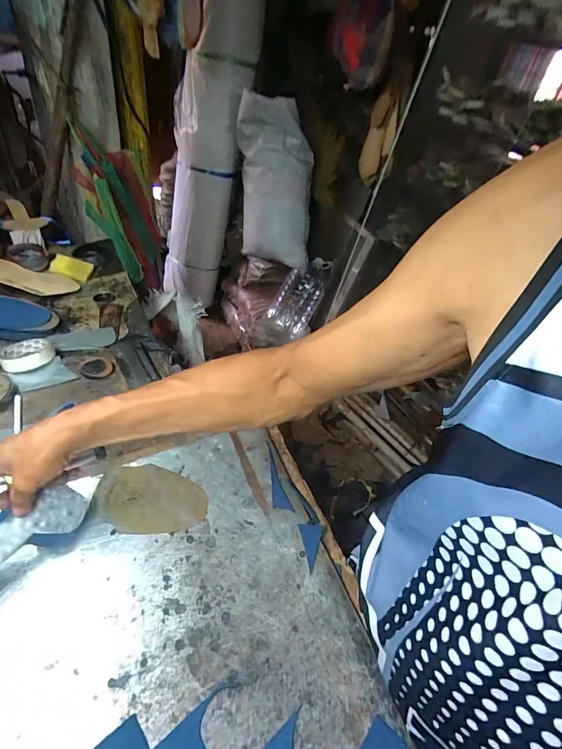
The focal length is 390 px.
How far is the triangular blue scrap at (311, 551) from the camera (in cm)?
48.0
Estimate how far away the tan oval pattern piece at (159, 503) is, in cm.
51.1
